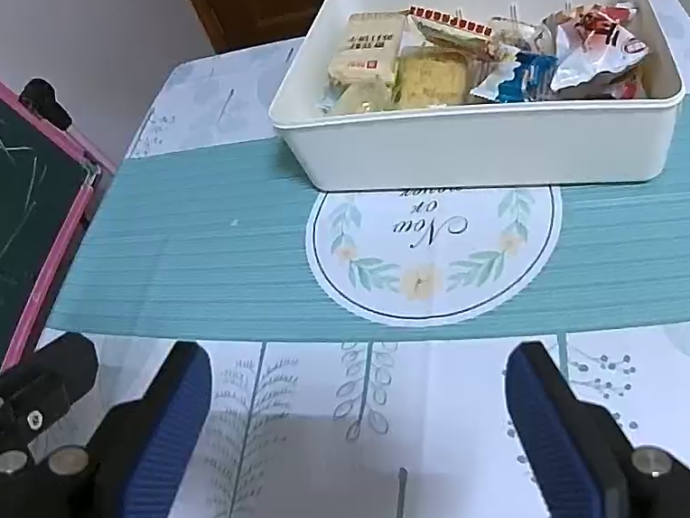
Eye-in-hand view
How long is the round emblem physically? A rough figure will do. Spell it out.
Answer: nineteen centimetres
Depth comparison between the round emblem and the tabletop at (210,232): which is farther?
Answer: the tabletop
